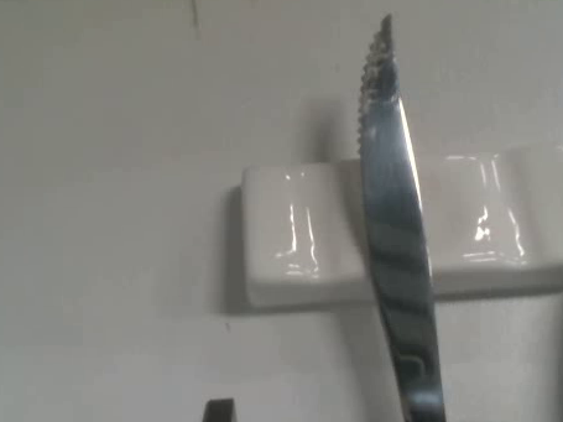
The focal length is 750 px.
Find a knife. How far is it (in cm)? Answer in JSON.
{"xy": [400, 266], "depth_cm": 21.5}
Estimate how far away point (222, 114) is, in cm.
25.4
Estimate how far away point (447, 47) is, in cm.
25.9
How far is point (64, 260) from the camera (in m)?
0.240
